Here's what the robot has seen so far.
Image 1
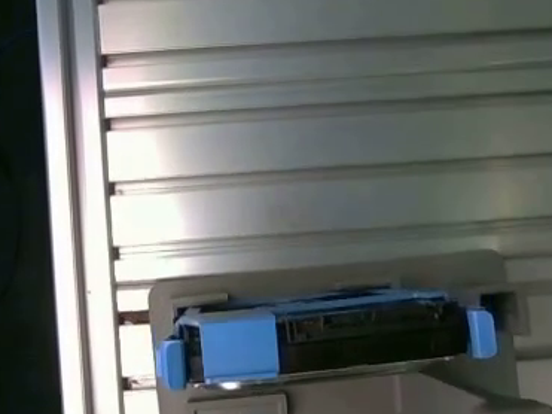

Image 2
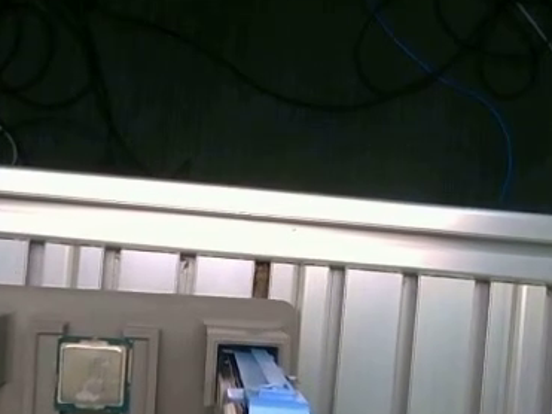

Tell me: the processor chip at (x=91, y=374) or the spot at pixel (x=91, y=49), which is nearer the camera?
The nearer one is the processor chip at (x=91, y=374).
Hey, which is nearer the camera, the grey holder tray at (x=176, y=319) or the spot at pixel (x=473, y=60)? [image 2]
Pretty sure it's the grey holder tray at (x=176, y=319).
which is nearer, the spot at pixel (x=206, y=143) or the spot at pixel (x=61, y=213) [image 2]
That would be the spot at pixel (x=61, y=213).
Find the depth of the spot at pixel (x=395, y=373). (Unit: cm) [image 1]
Close to 34.8 cm.
